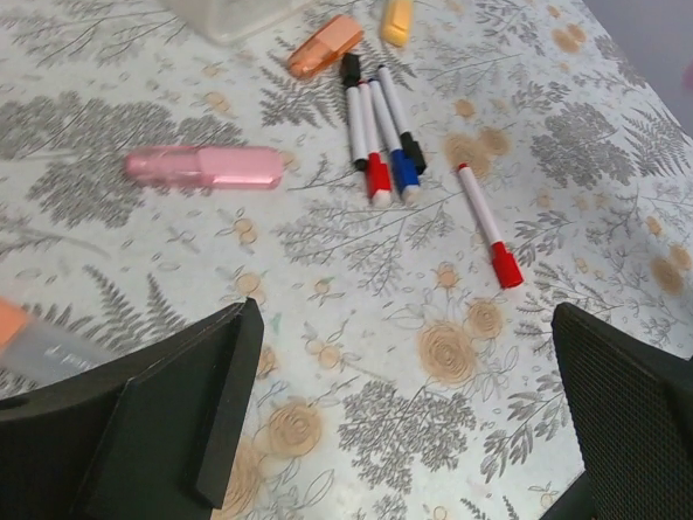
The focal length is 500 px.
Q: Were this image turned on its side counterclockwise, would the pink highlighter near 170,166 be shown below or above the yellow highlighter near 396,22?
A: below
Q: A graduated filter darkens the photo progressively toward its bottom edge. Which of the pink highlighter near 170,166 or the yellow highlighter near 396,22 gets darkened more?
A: the pink highlighter
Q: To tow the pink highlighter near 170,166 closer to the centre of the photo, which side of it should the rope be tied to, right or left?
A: right
